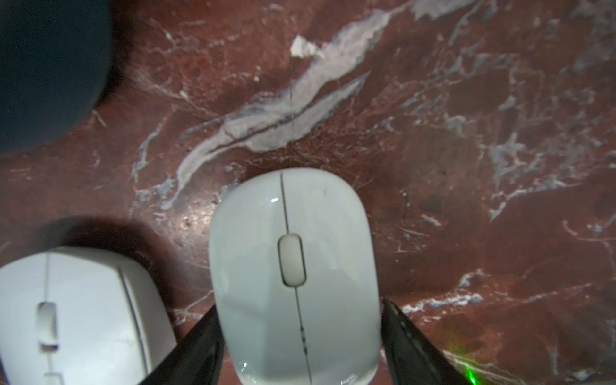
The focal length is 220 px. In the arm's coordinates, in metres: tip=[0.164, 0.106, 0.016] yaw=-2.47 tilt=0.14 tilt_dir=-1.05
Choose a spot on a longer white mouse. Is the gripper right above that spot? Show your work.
Longer white mouse: pixel (77, 316)
Spot straight below the gripper: (305, 314)
Offset right in the image ~ -0.084 m
Offset up in the image ~ 0.012 m
Image right, in the arm's axes = (cos(yaw), sin(yaw)) = (cos(-2.47), sin(-2.47)) = (-0.783, -0.622)
Image up, in the arm's axes = (-sin(yaw), cos(yaw)) = (0.622, -0.783)
Move = offset right * image right + offset up * image up = -0.084 * (-0.783, -0.622) + 0.012 * (0.622, -0.783) = (0.073, 0.043) m
New position = tip + move = (0.164, 0.106) + (0.073, 0.043) = (0.237, 0.149) m
Distance to move = sqrt(0.073**2 + 0.043**2) = 0.085 m
Lined up (within 0.02 m)? 0.085 >= 0.02, so no
